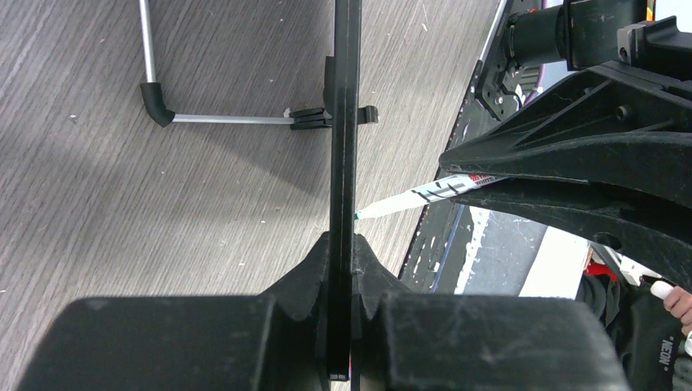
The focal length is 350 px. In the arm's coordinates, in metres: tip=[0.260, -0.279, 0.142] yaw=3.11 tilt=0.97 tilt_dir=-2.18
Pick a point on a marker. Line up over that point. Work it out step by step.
Marker: at (450, 186)
Going straight down, the gripper lands at: (229, 207)
Error right in the image ≈ 0.061 m
Error up in the image ≈ 0.020 m
Image right, in the arm's axes = (cos(yaw), sin(yaw)) = (cos(3.11), sin(3.11)) = (-1.000, 0.032)
Image up, in the arm's axes = (-sin(yaw), cos(yaw)) = (-0.032, -1.000)
Move = error right × image right + error up × image up = 0.061 × (-1.000, 0.032) + 0.020 × (-0.032, -1.000) = (-0.062, -0.018) m
New position = tip + move = (0.260, -0.279) + (-0.062, -0.018) = (0.198, -0.297) m
Distance to move = √((-0.062)² + (-0.018)²) = 0.065 m
Already lined up (within 0.02 m)? 0.065 ≥ 0.02, so no
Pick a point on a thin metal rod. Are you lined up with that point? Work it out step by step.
Thin metal rod: at (145, 18)
Going straight down, the gripper lands at: (229, 207)
Error right in the image ≈ -0.049 m
Error up in the image ≈ 0.116 m
Image right, in the arm's axes = (cos(yaw), sin(yaw)) = (cos(3.11), sin(3.11)) = (-1.000, 0.032)
Image up, in the arm's axes = (-sin(yaw), cos(yaw)) = (-0.032, -1.000)
Move = error right × image right + error up × image up = -0.049 × (-1.000, 0.032) + 0.116 × (-0.032, -1.000) = (0.045, -0.118) m
New position = tip + move = (0.260, -0.279) + (0.045, -0.118) = (0.305, -0.397) m
Distance to move = √(0.045² + (-0.118)²) = 0.126 m
Lined up (within 0.02 m)? 0.126 ≥ 0.02, so no
